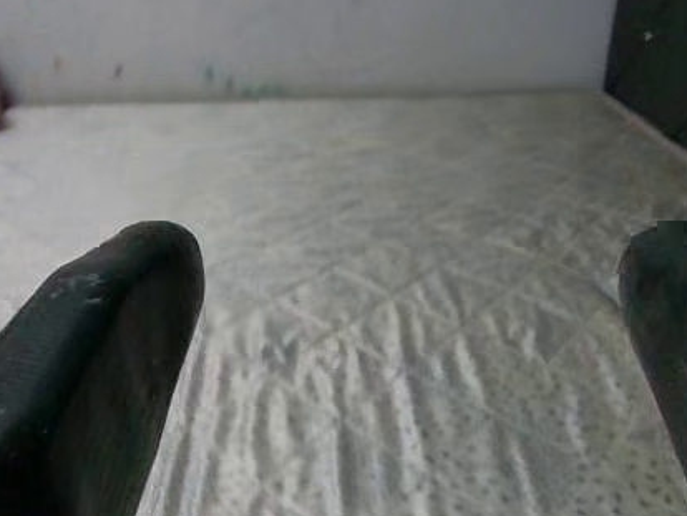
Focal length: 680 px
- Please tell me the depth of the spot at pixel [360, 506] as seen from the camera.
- About 54.2 cm from the camera.
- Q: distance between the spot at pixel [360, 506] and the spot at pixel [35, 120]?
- Roughly 104.7 cm in a straight line.
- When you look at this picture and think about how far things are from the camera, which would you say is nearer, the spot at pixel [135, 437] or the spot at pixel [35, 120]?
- That's the spot at pixel [135, 437].
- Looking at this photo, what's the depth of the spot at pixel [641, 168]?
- It's roughly 105.8 cm from the lens.
